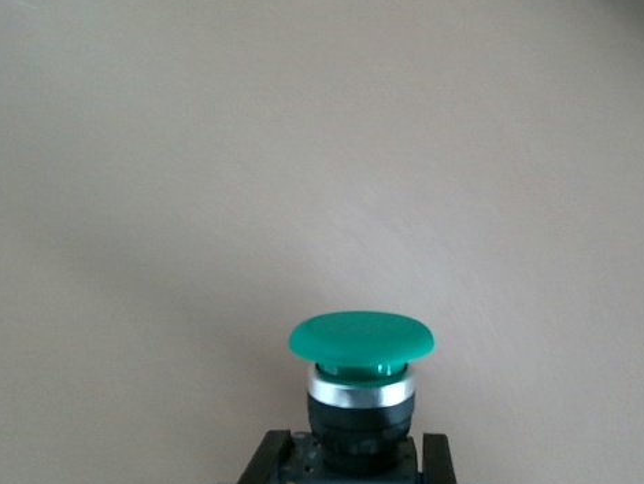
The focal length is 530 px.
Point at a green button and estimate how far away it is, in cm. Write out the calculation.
Location: (352, 344)
Endpoints: (289, 345), (433, 345)
Apparent span = 433 - 289 = 144 px
True span ≈ 3.8 cm
Depth = focal length * true span / apparent span = 530 * 3.8 / 144 = 14.0 cm
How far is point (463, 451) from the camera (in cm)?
32.7
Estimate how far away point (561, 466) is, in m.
0.329
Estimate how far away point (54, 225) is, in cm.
32.3
